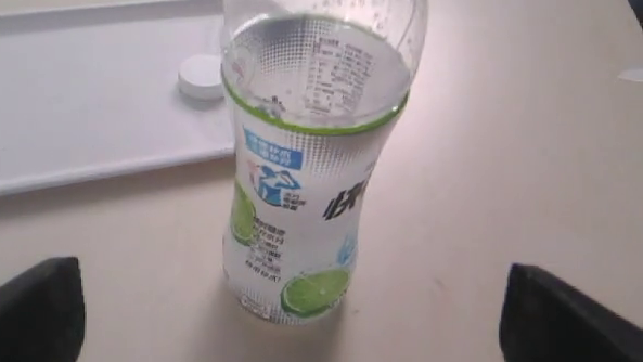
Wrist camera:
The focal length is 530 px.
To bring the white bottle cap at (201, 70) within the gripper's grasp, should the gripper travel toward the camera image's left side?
yes
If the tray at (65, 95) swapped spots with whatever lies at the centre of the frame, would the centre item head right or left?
left
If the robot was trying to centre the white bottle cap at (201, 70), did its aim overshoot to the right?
yes
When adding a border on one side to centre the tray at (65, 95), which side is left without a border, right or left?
right
